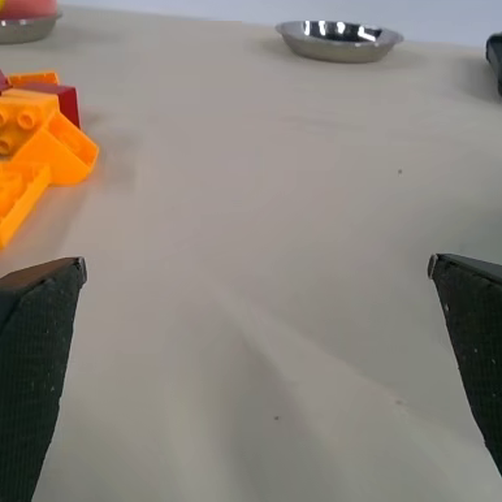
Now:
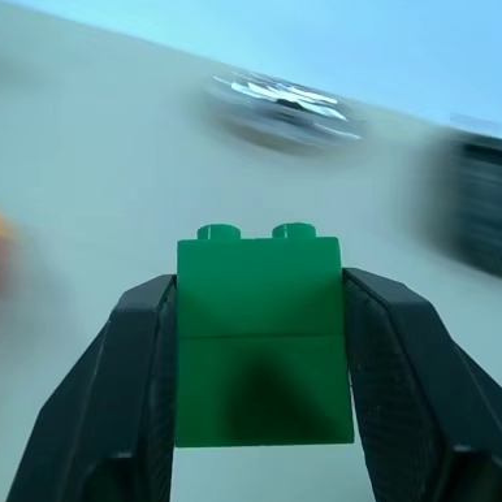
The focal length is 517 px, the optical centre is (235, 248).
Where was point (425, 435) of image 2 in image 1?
on the gripper
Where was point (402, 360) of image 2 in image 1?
on the gripper
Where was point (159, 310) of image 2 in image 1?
on the gripper
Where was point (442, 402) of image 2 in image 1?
on the gripper
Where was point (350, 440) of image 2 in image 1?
on the gripper
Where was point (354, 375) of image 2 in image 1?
on the gripper
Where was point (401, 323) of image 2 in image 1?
on the gripper
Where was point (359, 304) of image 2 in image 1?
on the gripper
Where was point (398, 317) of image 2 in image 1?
on the gripper
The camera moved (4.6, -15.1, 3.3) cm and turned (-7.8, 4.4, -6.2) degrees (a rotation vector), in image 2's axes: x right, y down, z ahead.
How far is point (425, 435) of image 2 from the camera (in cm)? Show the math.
In image 1: it moves with the camera, so can't triangulate
Estimated depth ≈ 6.0 cm
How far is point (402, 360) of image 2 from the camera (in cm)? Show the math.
In image 1: it moves with the camera, so can't triangulate
Estimated depth ≈ 6.7 cm
